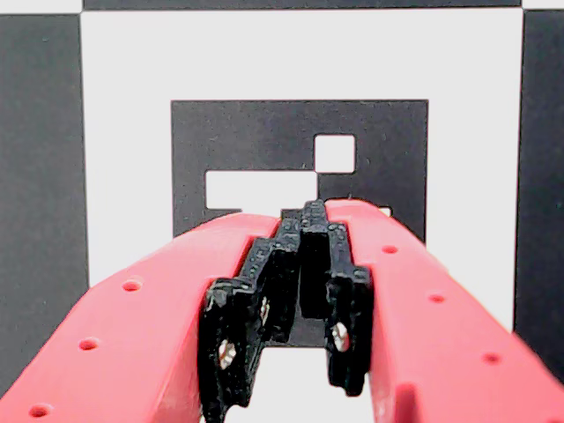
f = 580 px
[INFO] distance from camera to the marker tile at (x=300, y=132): 15.2 centimetres
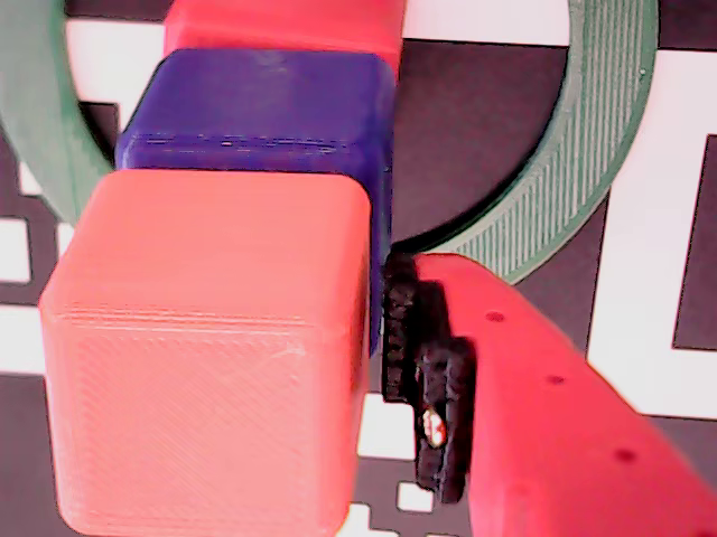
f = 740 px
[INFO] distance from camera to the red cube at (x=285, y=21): 14.3 centimetres
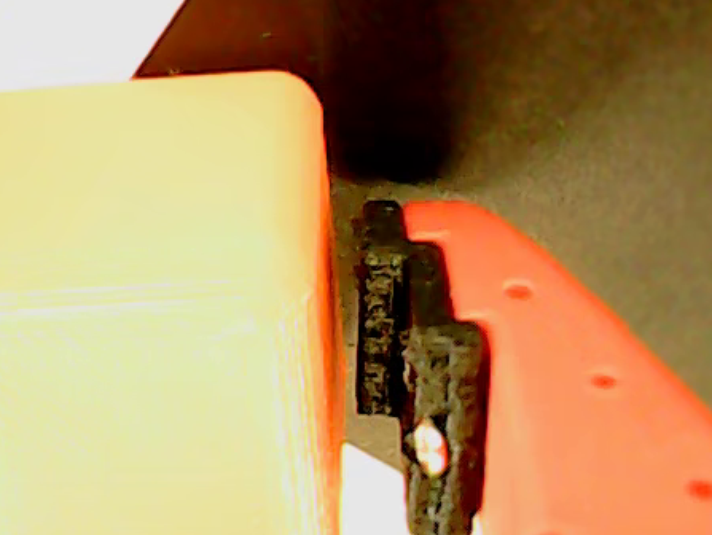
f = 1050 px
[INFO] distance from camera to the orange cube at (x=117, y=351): 10.3 centimetres
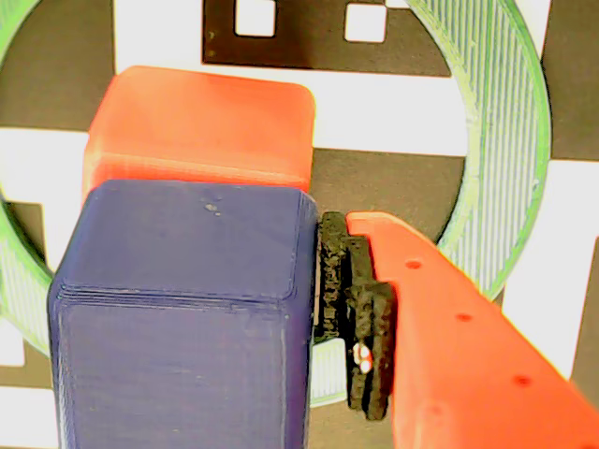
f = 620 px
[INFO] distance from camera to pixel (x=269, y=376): 11.3 centimetres
